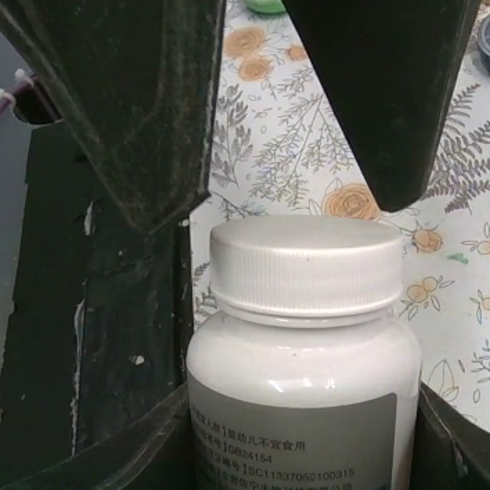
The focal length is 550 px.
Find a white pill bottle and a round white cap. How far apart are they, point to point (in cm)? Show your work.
White pill bottle: pixel (303, 366), depth ≈ 9.7 cm
Round white cap: pixel (306, 266), depth ≈ 9.3 cm
Difference across the image ≈ 1.7 cm
Depth difference = 9.7 − 9.3 = 0.4 cm
Straight-line distance = √(difference across the image² + depth difference²) = √(1.7² + 0.4²) = 1.7 cm
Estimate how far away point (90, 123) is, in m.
0.08
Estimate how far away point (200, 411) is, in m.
0.11
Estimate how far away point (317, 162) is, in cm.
38.9
